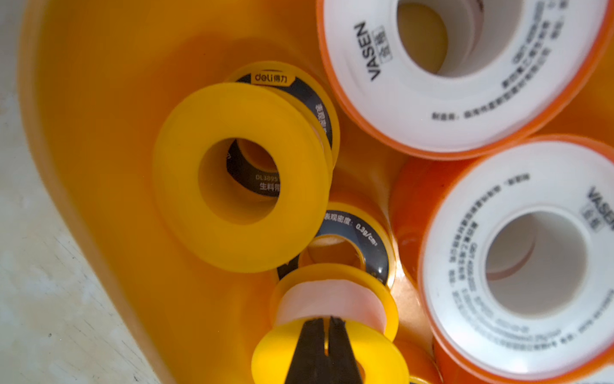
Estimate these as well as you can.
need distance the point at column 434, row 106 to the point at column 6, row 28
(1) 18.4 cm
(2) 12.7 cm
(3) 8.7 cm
1
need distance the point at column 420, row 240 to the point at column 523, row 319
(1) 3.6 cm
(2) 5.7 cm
1
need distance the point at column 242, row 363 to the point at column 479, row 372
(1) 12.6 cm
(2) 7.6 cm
2
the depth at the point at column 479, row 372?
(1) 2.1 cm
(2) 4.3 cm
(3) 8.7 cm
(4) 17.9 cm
3
